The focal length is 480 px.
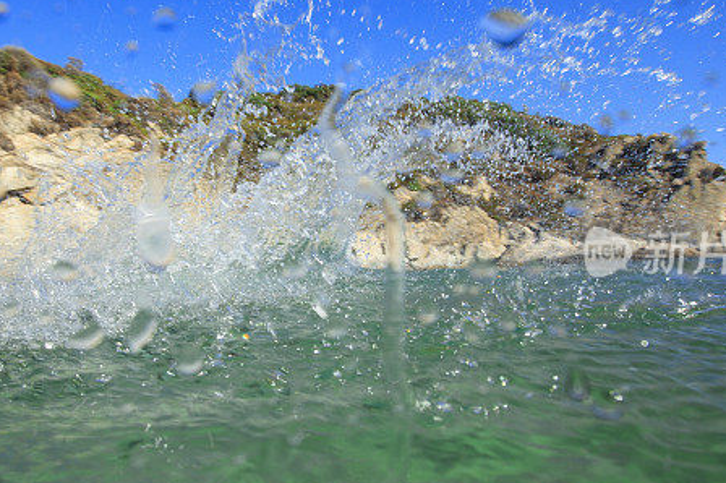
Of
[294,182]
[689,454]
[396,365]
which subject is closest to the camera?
[689,454]

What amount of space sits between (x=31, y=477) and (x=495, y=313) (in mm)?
5788

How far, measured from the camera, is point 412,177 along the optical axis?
101 ft

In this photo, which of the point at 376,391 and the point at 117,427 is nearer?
the point at 117,427

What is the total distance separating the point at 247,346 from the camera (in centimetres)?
420

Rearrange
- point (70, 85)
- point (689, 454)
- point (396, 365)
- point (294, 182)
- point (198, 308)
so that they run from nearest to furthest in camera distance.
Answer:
point (689, 454)
point (396, 365)
point (198, 308)
point (294, 182)
point (70, 85)

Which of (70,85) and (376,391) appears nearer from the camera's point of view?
(376,391)

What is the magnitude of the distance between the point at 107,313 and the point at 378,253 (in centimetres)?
2134

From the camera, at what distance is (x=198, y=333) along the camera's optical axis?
4.65m

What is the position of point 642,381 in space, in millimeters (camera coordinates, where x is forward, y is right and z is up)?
(3332, 1727, -894)

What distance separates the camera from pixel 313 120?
2694cm

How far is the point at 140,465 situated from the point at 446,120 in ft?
55.4

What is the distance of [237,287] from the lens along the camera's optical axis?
762cm

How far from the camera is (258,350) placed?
4.05m

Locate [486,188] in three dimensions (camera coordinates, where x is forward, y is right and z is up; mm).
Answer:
(33716, 7871, 3458)

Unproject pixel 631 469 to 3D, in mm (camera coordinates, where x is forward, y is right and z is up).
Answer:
(2108, 1056, -923)

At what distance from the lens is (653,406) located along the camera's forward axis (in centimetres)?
289

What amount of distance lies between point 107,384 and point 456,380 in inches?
92.1

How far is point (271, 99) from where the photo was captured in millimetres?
31327

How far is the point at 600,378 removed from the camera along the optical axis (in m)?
3.39

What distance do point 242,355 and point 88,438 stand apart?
5.55ft

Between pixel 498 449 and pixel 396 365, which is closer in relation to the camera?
pixel 498 449

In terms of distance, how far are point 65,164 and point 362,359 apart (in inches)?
653
